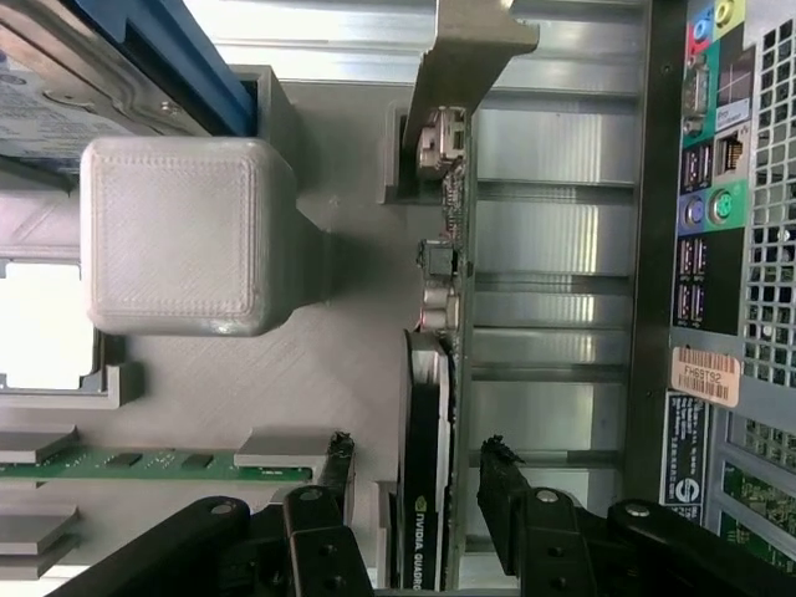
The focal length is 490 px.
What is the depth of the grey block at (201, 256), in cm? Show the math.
Actual size ≈ 2.8 cm
Endpoints: (201, 138), (201, 335)
Apparent size = 335 - 138 = 197 px
Distance = focal length · actual size / apparent size = 490 · 2.8 / 197 = 7.0 cm
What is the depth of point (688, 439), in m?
0.204
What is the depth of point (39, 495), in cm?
20.8
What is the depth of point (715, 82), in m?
0.178
